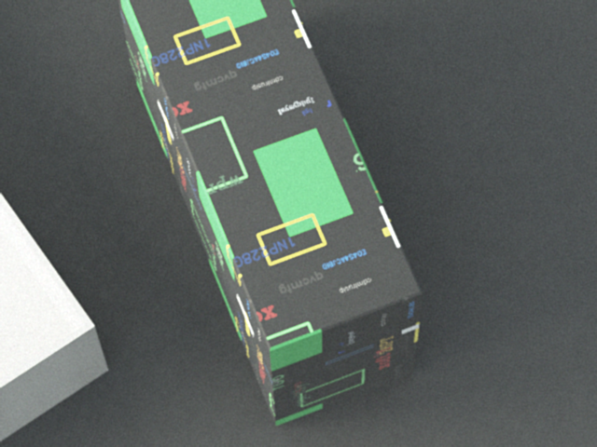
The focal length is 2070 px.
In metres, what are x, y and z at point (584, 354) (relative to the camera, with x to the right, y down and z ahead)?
(0.118, 0.054, 0.851)

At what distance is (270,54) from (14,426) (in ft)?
0.605

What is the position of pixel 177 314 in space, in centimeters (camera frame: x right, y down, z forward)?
(-5.0, 3.8, 86.0)

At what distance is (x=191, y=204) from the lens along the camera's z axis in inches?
33.52

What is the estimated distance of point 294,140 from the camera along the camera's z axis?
0.785 m

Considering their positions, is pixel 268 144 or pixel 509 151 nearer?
pixel 268 144

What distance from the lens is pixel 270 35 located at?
2.630 ft

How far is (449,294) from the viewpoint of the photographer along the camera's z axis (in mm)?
862

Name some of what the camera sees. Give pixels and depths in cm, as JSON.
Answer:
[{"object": "box", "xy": [277, 197], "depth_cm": 77.6}]

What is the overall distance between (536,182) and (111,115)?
0.186m

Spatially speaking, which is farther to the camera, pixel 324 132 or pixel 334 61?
pixel 334 61

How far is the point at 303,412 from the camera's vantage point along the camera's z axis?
83.8 cm

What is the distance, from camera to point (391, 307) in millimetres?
762

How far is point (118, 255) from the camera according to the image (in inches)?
34.27

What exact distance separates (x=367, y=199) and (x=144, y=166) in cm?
14.6

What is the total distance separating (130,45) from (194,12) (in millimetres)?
66

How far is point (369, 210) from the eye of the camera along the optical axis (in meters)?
0.773
